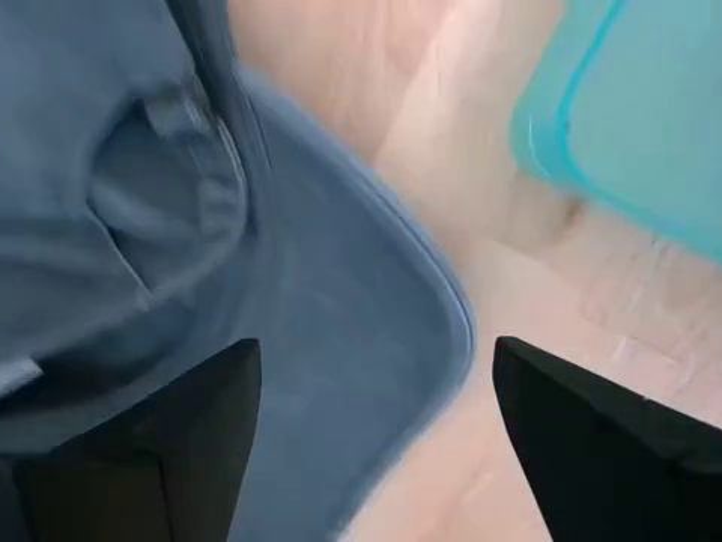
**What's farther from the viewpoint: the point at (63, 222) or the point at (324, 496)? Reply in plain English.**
The point at (324, 496) is further.

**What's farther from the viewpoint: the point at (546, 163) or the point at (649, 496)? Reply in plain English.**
The point at (546, 163) is further.

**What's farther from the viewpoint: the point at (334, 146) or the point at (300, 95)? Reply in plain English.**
The point at (300, 95) is further.

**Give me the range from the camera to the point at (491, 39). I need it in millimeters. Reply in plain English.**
Roughly 166 millimeters.

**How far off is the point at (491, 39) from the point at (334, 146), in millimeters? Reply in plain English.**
About 71 millimeters.

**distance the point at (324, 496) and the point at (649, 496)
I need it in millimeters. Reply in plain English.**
Around 139 millimeters, point to point.

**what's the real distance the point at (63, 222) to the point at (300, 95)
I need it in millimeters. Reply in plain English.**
The distance is about 90 millimeters.

